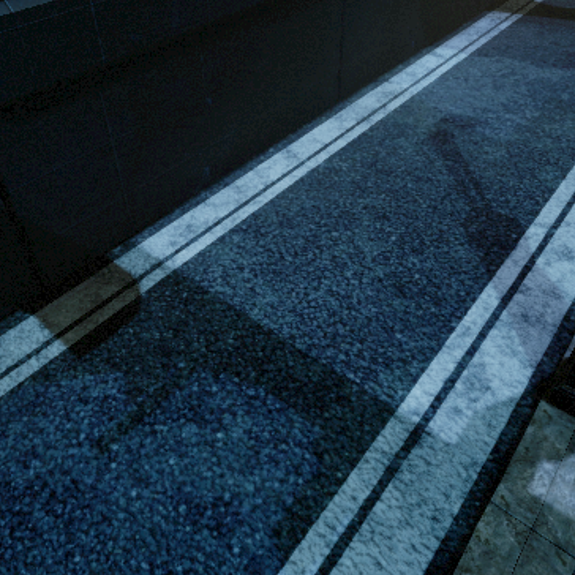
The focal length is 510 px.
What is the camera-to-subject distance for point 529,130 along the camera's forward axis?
8.11 meters

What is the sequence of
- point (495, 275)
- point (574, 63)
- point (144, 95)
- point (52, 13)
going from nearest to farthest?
point (52, 13) < point (144, 95) < point (495, 275) < point (574, 63)

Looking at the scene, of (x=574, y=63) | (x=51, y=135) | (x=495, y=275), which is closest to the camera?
(x=51, y=135)

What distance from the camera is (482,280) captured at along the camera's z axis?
5.79 metres

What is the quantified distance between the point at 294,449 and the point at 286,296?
1704 mm

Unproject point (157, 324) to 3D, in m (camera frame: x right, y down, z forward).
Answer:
(-1.39, 0.37, 5.28)

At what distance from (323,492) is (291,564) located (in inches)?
21.7

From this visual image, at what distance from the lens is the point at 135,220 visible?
615 cm

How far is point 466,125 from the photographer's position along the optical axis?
326 inches

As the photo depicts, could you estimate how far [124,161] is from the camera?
5.57m

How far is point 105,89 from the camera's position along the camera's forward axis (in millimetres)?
4907

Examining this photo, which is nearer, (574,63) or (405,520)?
(405,520)

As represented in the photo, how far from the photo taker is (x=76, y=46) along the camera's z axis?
4217 millimetres

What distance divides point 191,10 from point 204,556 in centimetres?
508

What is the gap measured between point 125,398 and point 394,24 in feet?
27.1

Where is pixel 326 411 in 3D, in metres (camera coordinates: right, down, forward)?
(0.29, 1.02, 4.64)

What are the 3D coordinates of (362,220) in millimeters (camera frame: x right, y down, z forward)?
(910, -883, 6530)

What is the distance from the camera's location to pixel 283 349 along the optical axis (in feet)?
16.7

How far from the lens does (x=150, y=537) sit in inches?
153

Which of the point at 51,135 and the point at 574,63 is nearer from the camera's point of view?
the point at 51,135

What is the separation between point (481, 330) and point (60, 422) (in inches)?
158

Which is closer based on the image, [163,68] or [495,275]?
[163,68]

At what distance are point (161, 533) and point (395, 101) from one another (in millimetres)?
7712
